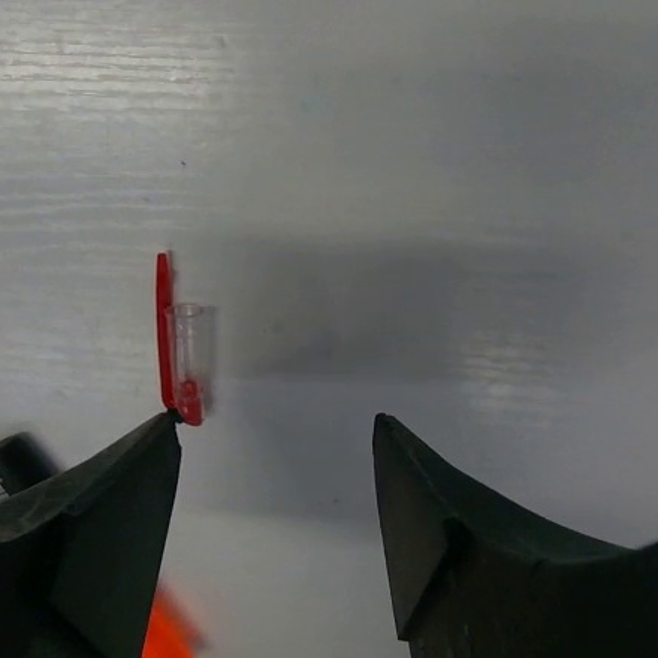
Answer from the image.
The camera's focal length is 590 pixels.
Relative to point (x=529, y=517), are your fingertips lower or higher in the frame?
higher
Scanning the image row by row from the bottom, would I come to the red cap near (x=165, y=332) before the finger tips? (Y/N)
N
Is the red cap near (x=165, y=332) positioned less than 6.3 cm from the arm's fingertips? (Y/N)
Y
